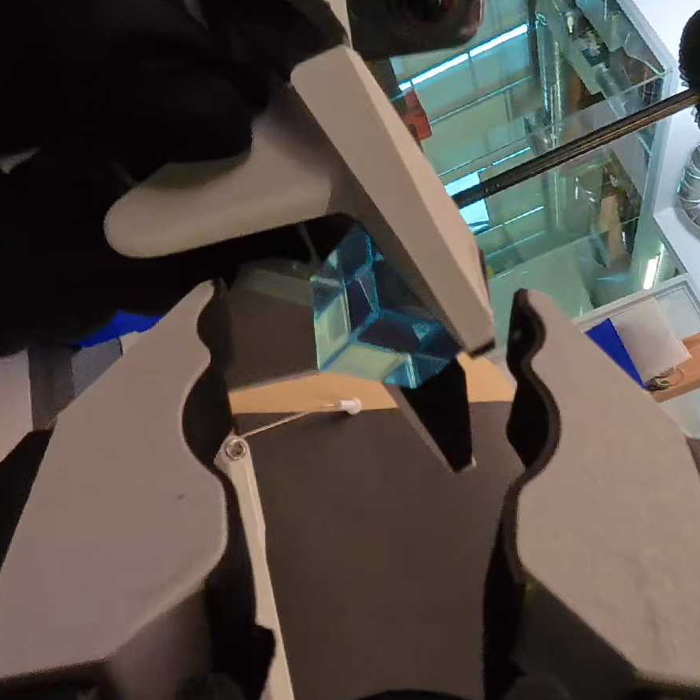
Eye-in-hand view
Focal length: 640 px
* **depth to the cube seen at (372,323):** 11.9 cm
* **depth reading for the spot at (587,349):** 10.9 cm
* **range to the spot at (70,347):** 54.5 cm
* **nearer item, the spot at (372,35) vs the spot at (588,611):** the spot at (588,611)
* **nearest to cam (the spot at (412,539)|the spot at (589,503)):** the spot at (589,503)
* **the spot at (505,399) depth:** 45.0 cm
